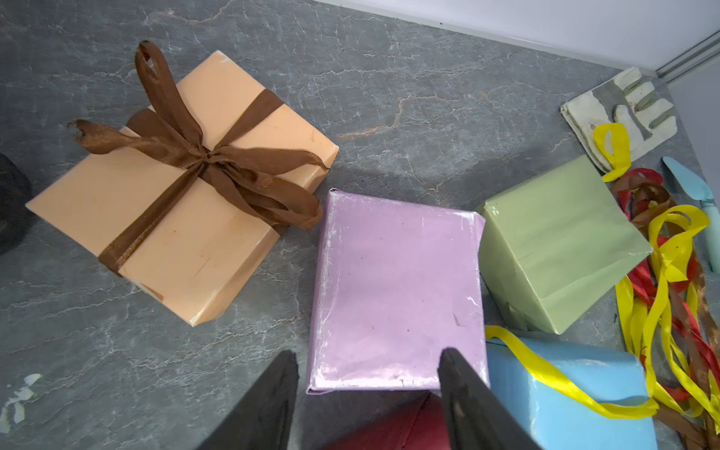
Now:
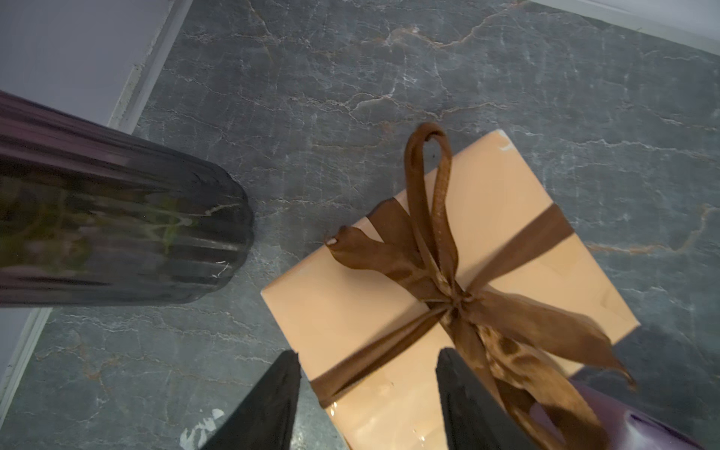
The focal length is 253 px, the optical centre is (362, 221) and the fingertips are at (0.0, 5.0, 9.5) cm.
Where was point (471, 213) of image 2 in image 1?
[209, 105]
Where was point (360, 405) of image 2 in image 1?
[150, 256]
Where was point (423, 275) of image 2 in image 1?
[180, 151]
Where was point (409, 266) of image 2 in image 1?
[163, 145]
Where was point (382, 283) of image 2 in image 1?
[149, 165]
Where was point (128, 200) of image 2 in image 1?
out of view
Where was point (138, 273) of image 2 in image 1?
out of view
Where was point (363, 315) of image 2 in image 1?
[136, 192]
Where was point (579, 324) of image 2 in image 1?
[297, 152]
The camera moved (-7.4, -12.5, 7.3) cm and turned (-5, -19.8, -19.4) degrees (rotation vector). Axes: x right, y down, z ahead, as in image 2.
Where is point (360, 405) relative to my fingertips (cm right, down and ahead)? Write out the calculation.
Same point in image 1: (150, 256)
Lens distortion: small
With the camera's turn undone = (150, 256) rotated by (5, 19.8, 19.4) degrees = (271, 184)
Disparity in y = 184 − 405 = -221 px
Pixels from centre = 184 − 221 = -37 px
Depth = (focal length × move down − pixels from centre × move ahead) / disparity = (253 × (-12.5) − (-37) × 7.3) / (-221) = (-3162.5 − (-270.1)) / (-221) = -2892.4 / (-221) = 13.1 cm
Right of the camera ≈ -0.1 cm
Down from the camera ≈ 8.9 cm
From the fingertips = (right, down, depth) − fingertips = (-0.1, 8.9, 13.1) − (0.0, 5.0, 9.5) = (-0.1, 3.9, 3.6) cm
Between the fingers? no
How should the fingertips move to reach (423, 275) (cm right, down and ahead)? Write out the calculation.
Same point in image 1: (180, 151)
Lens distortion: small
With the camera's turn undone = (180, 151) rotated by (5, 19.8, 19.4) degrees = (316, 102)
Disparity in y = 102 − 275 = -173 px
Pixels from centre = 102 − 221 = -119 px
Depth = (focal length × move down − pixels from centre × move ahead) / disparity = (253 × (-12.5) − (-119) × 7.3) / (-173) = (-3162.5 − (-868.7)) / (-173) = -2293.8 / (-173) = 13.3 cm
Right of the camera ≈ 3.1 cm
Down from the camera ≈ 2.6 cm
From the fingertips = (right, down, depth) − fingertips = (3.1, 2.6, 13.3) − (0.0, 5.0, 9.5) = (3.1, -2.4, 3.8) cm
Between the fingers? no
